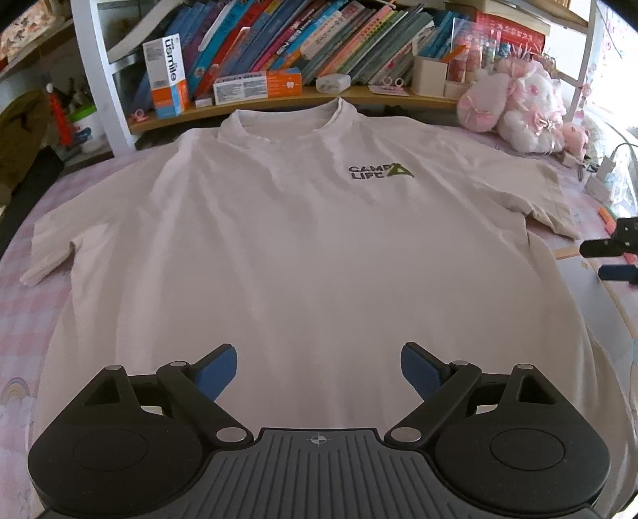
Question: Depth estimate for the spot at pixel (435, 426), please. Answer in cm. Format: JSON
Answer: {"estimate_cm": 6.1}

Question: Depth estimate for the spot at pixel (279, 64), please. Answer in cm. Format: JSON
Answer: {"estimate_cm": 42.2}

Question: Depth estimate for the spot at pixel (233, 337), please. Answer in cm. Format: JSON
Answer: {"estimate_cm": 20.1}

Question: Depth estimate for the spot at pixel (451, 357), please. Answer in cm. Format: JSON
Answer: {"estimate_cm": 18.8}

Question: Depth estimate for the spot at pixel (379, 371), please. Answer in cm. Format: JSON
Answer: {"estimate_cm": 18.5}

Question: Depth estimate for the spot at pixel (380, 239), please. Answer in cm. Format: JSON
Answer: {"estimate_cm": 26.1}

